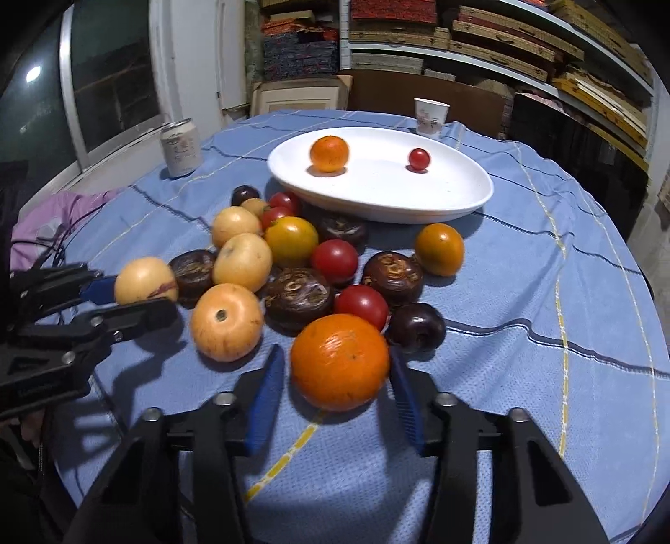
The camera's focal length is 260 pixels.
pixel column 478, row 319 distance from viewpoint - 0.156 metres
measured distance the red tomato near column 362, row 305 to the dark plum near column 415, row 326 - 0.030 metres
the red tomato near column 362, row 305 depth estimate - 0.137 metres
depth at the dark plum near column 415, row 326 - 0.129 metres
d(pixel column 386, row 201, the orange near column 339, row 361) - 0.188 metres
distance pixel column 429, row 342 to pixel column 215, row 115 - 1.693 metres
